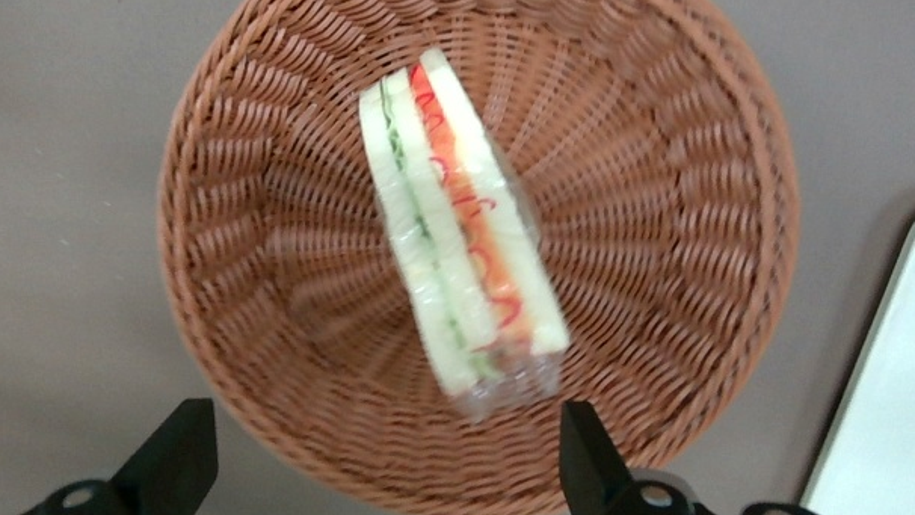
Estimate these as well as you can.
Question: In the camera's frame, what displacement brings the sandwich at x=458, y=260 to where the basket at x=675, y=228 is? Give left/right, up/down and forward/back. [millimeters] Roughly is fine. Use signs: + is right and down and forward.
Answer: (+117, -11, +90)

Question: Would the gripper's fingertips pass the tray at x=871, y=458 on a forward move of 86 millimetres? (Y/N)
Answer: N

Question: Which direction, right or left, gets the tray at x=871, y=458 over to the basket at x=675, y=228?
Answer: left

Question: From what you can see on screen, is the sandwich up or down from the tray at x=871, y=458?
Answer: up

